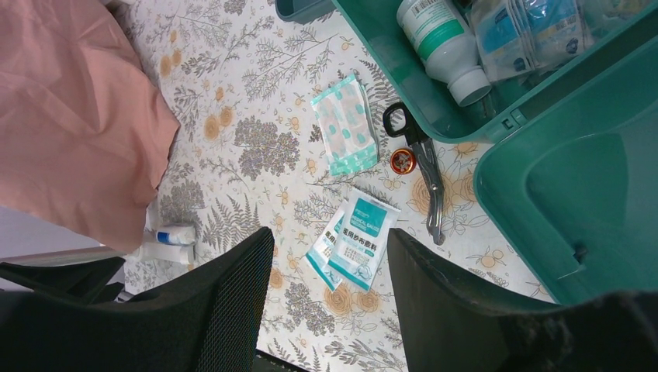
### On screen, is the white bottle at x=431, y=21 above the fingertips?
yes

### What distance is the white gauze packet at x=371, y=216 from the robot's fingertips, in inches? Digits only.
8.4

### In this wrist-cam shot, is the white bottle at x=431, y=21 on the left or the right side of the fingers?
right

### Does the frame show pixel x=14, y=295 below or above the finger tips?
below

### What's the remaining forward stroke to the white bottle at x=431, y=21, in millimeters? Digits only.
191

